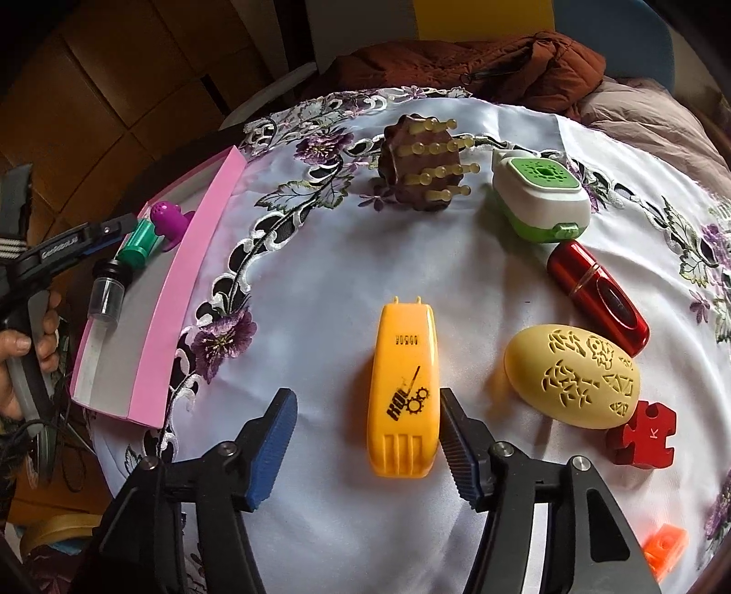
camera depth of the glossy red tube at pixel <599, 292> - 10.1 cm
the smooth yellow plastic case at pixel <405, 389> aperture needed - 2.5 cm
lens-to-smooth yellow plastic case at pixel <405, 389> distance - 9.7 cm
